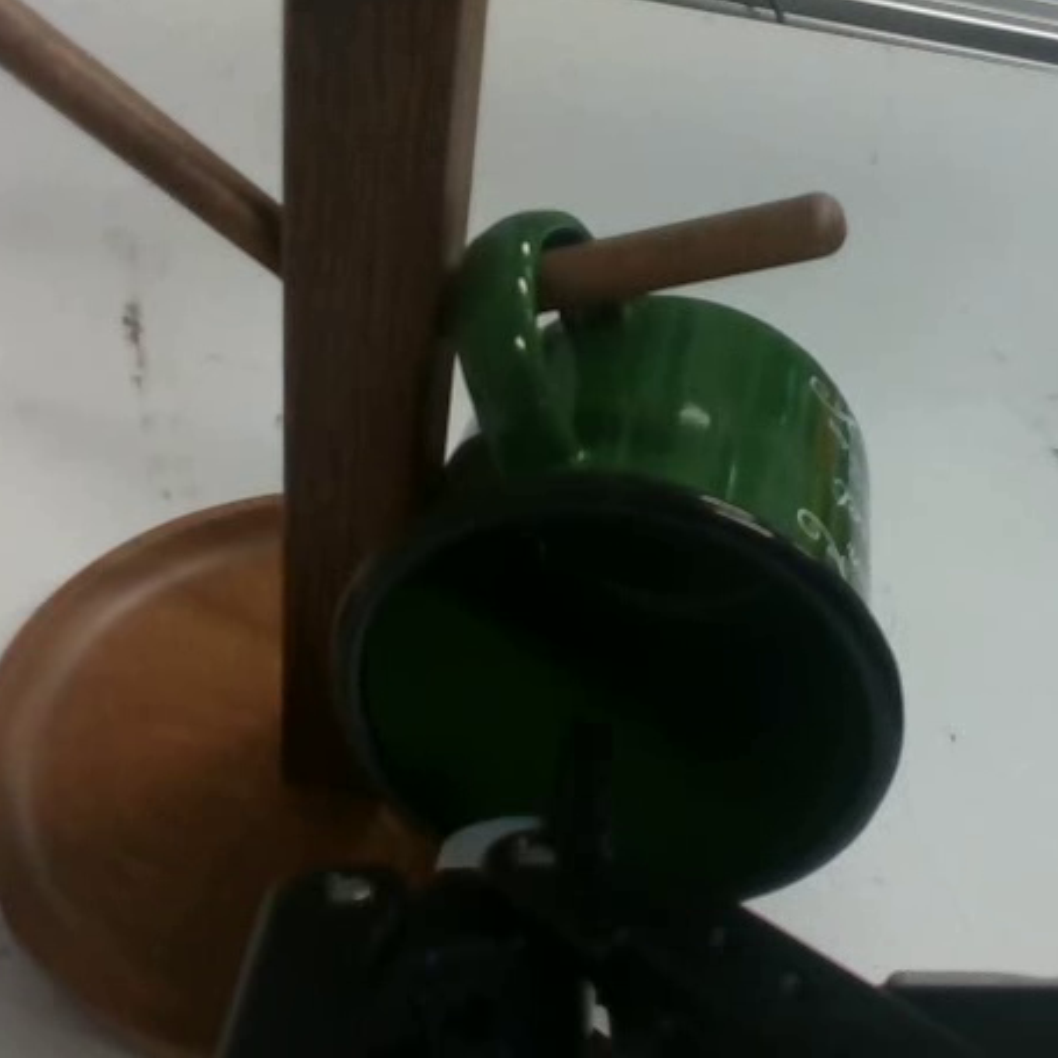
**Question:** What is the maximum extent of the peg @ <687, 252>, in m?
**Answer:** 0.047

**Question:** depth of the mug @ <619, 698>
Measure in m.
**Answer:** 0.264

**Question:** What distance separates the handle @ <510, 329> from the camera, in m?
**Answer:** 0.205

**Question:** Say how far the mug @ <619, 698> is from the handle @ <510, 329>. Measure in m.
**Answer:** 0.087

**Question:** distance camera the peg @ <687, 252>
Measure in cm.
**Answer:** 20.5

